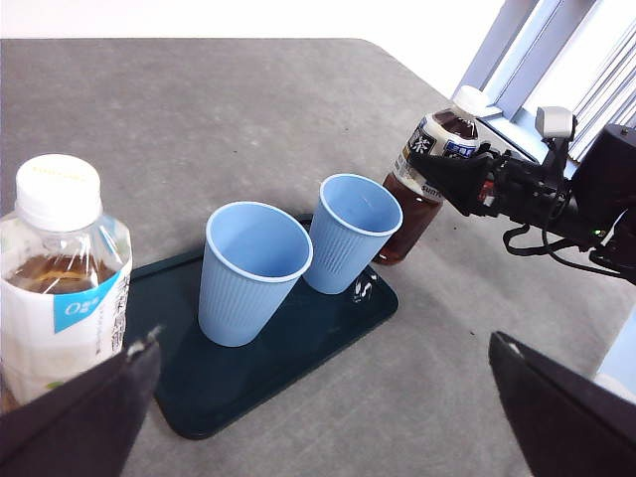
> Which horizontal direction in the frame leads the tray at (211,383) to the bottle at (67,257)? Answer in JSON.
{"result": "left"}
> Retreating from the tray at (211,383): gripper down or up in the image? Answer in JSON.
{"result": "up"}
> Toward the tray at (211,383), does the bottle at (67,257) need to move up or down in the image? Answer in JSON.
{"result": "down"}
